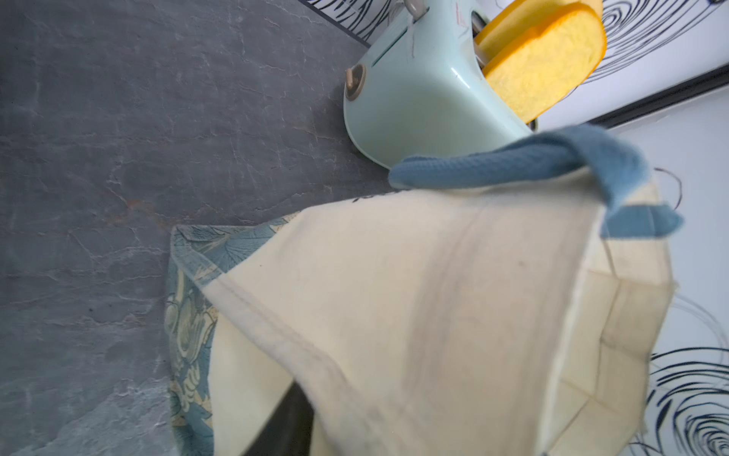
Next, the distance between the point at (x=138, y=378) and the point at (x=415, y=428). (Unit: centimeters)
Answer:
22.2 centimeters
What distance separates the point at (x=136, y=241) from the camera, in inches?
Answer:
7.9 inches
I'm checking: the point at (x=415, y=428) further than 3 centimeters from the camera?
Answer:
Yep
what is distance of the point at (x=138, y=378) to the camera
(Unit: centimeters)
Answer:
18.9 centimeters
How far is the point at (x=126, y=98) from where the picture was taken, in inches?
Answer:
8.4 inches
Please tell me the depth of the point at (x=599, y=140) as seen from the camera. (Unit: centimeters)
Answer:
7.1 centimeters
